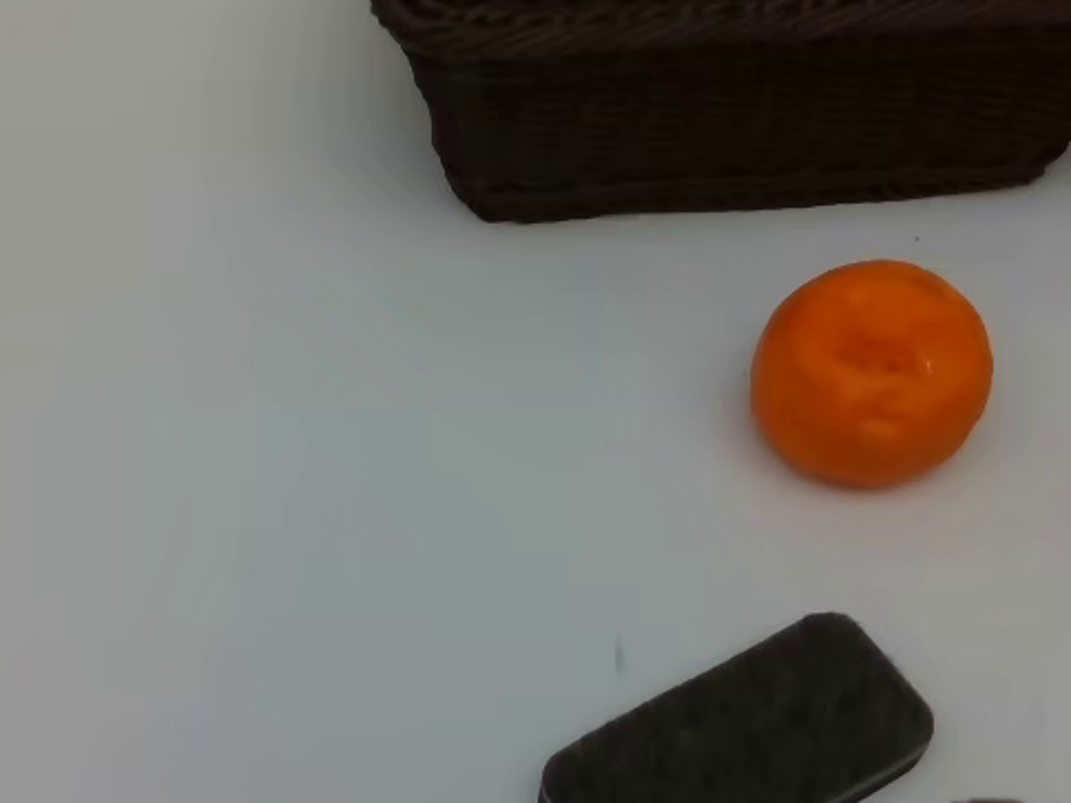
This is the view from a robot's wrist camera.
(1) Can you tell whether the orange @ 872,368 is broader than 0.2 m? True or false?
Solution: False
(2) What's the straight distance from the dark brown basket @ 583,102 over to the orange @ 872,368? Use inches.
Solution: 5.4 in
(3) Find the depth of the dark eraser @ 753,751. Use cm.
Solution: 38.1 cm
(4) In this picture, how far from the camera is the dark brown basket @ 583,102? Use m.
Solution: 0.464 m
